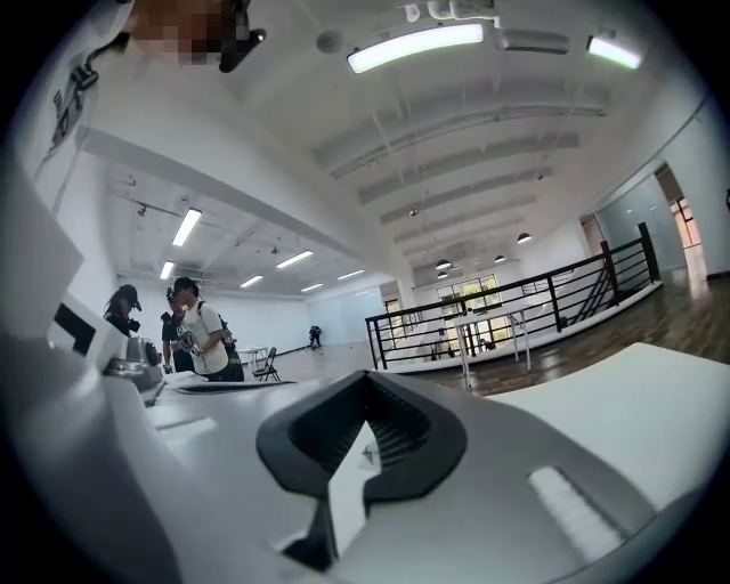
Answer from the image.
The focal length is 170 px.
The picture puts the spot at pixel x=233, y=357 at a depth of 1.32 m.
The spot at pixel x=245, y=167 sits 1.06 m from the camera.
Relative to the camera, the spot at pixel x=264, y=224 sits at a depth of 3.16 m.
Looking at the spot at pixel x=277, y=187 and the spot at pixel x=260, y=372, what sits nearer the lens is the spot at pixel x=277, y=187.
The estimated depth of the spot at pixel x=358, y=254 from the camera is 2.95 m.
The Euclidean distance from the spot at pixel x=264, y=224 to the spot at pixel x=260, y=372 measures 2.85 m.
